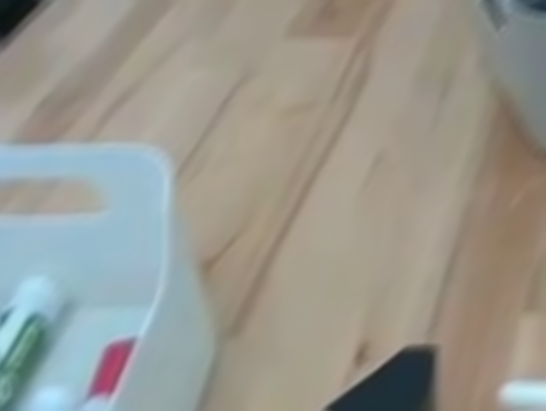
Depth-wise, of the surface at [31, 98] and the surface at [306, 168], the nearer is the surface at [306, 168].
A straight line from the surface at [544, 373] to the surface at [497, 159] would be 127 mm long.
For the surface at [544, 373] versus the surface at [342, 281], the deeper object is the surface at [342, 281].
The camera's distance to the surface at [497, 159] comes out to 414 mm.
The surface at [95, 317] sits 398 mm from the camera.
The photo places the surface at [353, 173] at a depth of 434 mm.
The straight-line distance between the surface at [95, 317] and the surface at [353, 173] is 131 mm.
